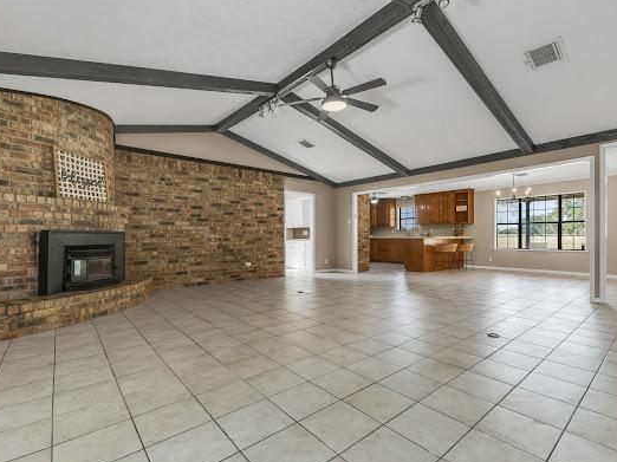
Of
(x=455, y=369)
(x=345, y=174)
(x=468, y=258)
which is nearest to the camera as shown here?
(x=455, y=369)

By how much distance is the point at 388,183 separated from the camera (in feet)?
25.1

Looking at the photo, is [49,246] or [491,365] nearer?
[491,365]

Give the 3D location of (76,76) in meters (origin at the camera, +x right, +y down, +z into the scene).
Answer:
(-2.48, -1.65, 3.28)

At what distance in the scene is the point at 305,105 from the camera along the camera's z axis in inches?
202

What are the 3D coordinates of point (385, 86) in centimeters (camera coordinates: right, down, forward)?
(106, -199, 444)

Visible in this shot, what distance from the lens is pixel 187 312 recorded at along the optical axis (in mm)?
3907

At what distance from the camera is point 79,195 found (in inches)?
156

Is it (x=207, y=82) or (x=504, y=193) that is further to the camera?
(x=504, y=193)

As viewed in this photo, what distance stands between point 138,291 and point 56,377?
237cm

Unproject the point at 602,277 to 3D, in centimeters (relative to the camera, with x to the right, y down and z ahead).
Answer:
(443, 71, 483)

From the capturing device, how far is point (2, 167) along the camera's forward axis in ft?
11.0

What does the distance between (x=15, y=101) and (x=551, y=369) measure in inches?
231

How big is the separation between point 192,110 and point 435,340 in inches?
194

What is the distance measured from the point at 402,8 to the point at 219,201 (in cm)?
466

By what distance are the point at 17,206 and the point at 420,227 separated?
416 inches

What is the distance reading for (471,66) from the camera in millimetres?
3790

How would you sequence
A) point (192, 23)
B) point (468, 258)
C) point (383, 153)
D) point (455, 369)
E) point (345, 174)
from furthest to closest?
point (468, 258)
point (345, 174)
point (383, 153)
point (192, 23)
point (455, 369)

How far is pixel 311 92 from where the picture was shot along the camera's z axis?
15.9ft

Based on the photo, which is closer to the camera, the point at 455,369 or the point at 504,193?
the point at 455,369

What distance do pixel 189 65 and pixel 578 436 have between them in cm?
467

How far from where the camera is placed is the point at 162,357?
2474mm

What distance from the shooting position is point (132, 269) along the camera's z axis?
528 centimetres
